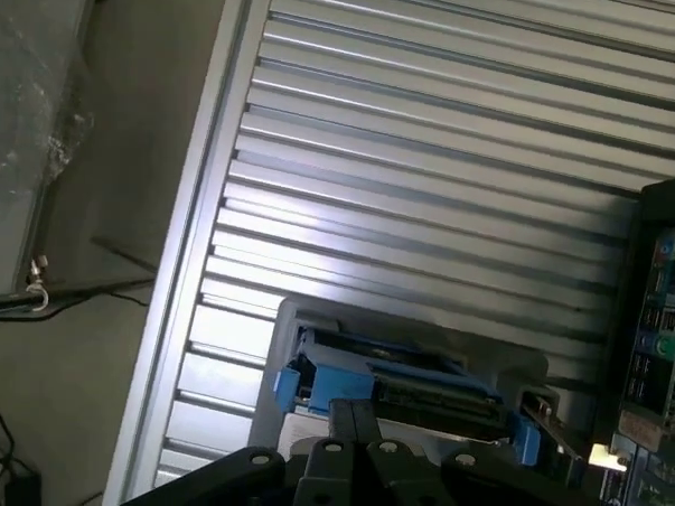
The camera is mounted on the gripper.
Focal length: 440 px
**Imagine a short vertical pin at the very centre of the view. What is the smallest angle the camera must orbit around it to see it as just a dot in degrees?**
roughly 2°

